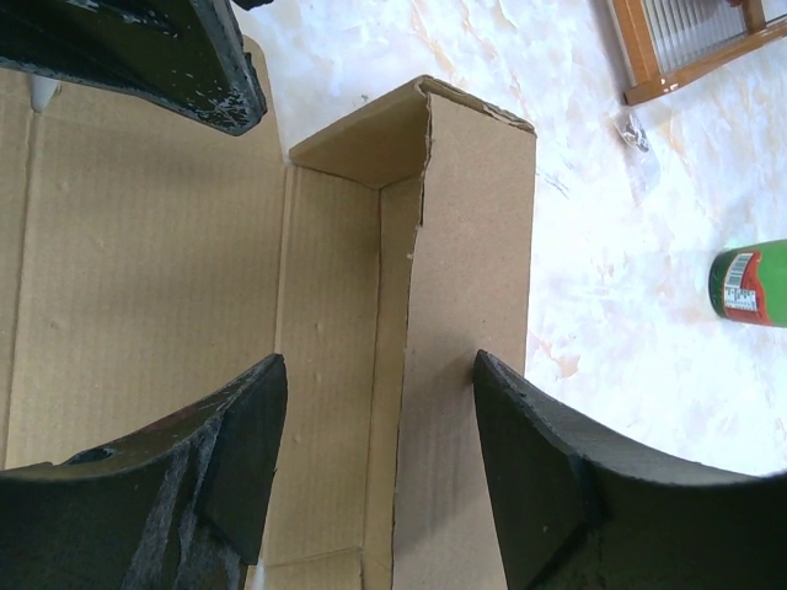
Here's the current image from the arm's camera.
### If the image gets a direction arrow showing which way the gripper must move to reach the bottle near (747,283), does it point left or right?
right

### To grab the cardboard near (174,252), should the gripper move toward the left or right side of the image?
left

